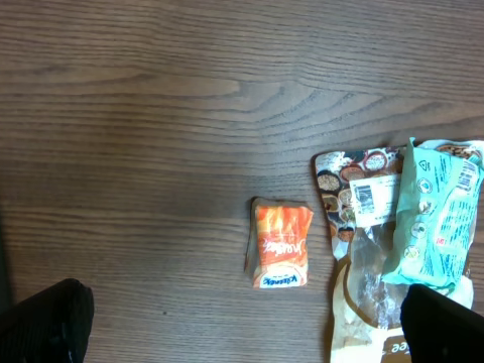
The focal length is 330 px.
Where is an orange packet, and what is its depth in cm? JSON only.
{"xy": [281, 218], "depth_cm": 27.4}
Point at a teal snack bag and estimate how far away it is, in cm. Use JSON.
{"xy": [443, 170], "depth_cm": 26.2}
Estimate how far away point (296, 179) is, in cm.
30.0
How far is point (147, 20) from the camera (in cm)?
27.3
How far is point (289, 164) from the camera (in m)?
0.298
